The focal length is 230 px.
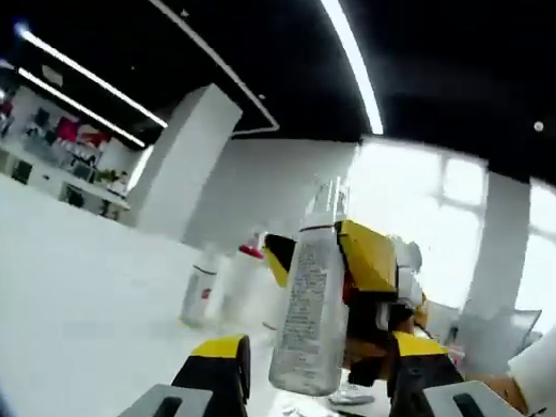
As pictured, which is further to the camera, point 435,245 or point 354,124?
point 354,124

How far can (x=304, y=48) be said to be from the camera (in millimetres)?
1922

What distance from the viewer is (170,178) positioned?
8.369 ft

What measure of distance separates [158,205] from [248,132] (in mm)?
2058

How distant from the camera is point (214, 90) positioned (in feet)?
8.912

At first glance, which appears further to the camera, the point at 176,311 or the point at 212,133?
the point at 212,133

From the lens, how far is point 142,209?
2324 mm

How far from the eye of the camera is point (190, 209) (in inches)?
112.98

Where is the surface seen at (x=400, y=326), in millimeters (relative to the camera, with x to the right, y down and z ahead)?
(111, 109, 167)

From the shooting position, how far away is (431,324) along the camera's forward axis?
1613 millimetres

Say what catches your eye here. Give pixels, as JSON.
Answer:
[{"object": "white bench", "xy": [57, 283]}]

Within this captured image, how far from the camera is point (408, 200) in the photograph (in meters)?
2.198

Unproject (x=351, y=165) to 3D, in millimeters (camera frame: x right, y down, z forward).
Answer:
(906, -560, 2716)

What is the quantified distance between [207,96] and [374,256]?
3161mm

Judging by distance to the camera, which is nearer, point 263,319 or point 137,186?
point 263,319

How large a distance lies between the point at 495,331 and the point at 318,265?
260.6cm

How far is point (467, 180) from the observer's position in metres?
1.883

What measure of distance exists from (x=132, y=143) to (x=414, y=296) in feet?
19.075
